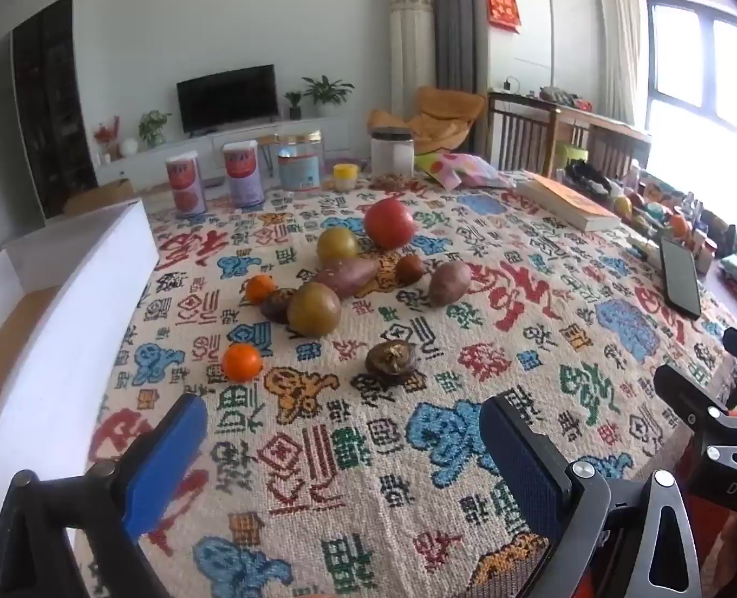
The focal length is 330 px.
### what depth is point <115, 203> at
Depth: 2.085 m.

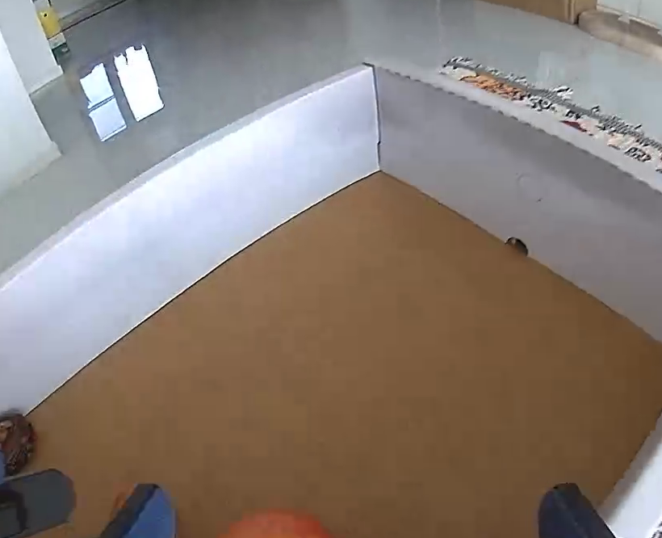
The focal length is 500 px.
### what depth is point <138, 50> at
Depth: 2.680 m.

